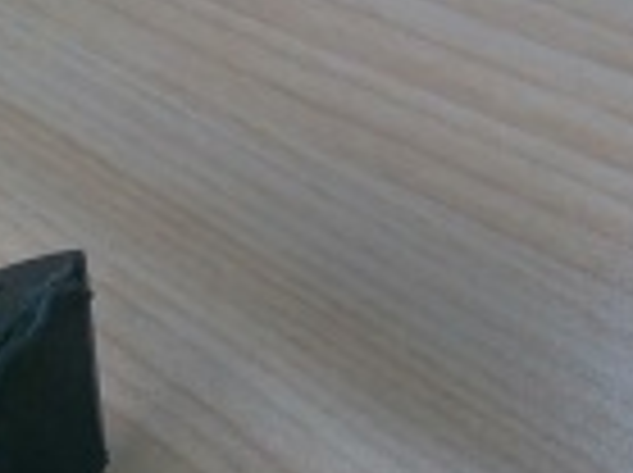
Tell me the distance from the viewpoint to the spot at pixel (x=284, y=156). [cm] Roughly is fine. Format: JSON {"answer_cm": 12}
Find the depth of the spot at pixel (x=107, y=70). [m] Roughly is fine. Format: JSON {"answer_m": 0.13}
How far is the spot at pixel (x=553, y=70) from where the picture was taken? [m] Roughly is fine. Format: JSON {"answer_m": 0.12}
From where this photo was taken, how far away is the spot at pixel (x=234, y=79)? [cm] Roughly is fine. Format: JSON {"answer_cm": 13}
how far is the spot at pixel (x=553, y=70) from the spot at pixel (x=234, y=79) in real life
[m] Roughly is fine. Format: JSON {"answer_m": 0.04}
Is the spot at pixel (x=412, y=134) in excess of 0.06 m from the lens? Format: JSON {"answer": true}
